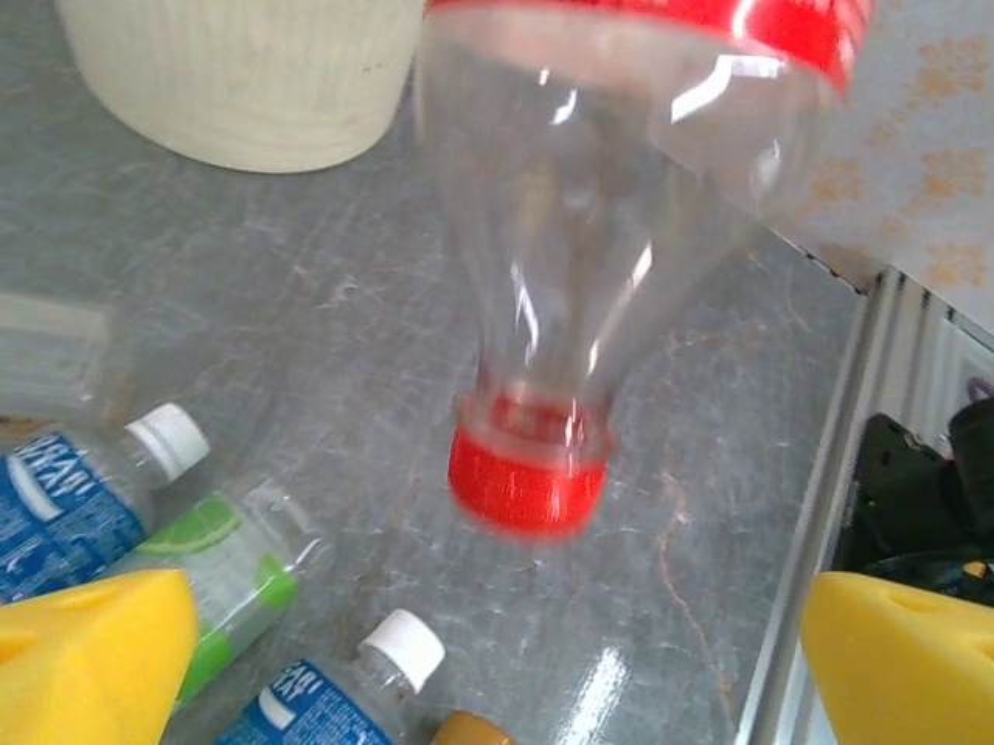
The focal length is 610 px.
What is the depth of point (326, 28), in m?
0.33
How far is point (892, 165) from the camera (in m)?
0.56
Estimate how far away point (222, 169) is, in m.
0.40
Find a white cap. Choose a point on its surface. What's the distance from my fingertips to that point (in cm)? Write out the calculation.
Where the fingertips would meet: at (497, 599), depth ≈ 9.4 cm
White cap: at (401, 637), depth ≈ 25.3 cm
Ahead = object depth - fingertip depth = 25.3 - 9.4 = 15.9 cm
Right of the fingertips ≈ -3.8 cm
Down from the fingertips ≈ 7.5 cm
Total distance = √(ahead² + right² + down²) = √(15.9² + (-3.8)² + 7.5²) = 18.0 cm
